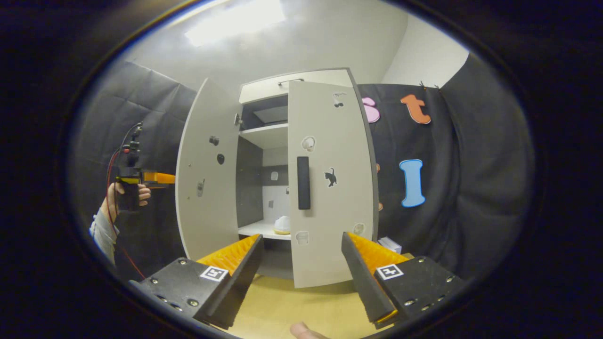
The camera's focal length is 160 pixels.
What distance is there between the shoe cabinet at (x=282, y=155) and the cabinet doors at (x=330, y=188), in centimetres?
Roughly 45.2 cm.
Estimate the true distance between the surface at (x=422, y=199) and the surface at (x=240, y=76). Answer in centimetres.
Roughly 250.4 cm.
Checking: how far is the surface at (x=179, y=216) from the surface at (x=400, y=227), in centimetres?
Roughly 101.1 cm.
